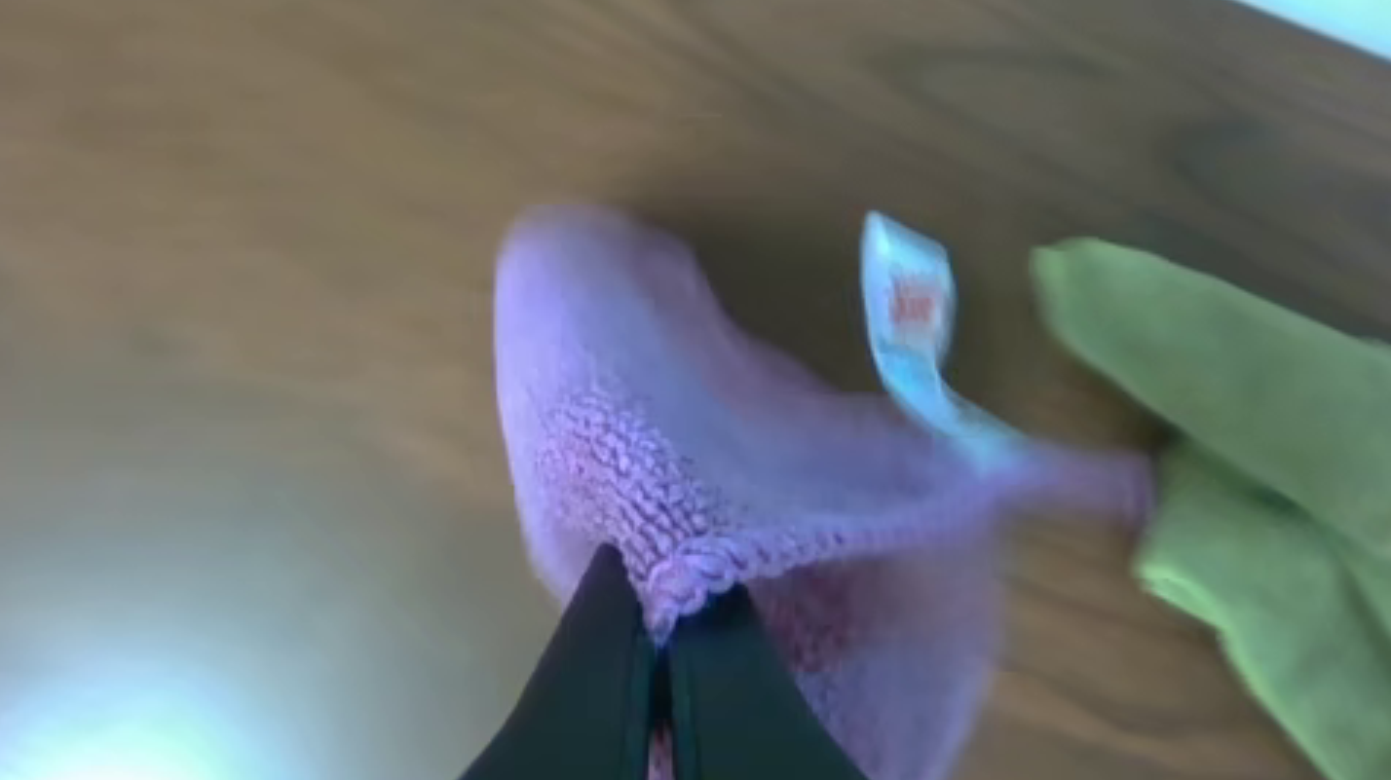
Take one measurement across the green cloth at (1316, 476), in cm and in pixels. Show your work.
Actual size ≈ 13.4 cm
Edge pixels: (1242, 674), (1366, 343)
Size in pixels = √((1366 − 1242)² + (674 − 343)²) = 353 px
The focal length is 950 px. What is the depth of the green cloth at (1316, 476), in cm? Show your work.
Distance from the camera = focal length × actual size ÷ size in pixels = 950 × 13.4 ÷ 353 = 36.1 cm
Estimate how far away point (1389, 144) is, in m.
0.442
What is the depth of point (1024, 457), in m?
0.383
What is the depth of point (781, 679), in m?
0.065
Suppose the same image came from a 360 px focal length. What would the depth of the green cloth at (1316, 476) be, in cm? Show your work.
Distance from the camera = focal length × actual size ÷ size in pixels = 360 × 13.4 ÷ 353 = 13.7 cm
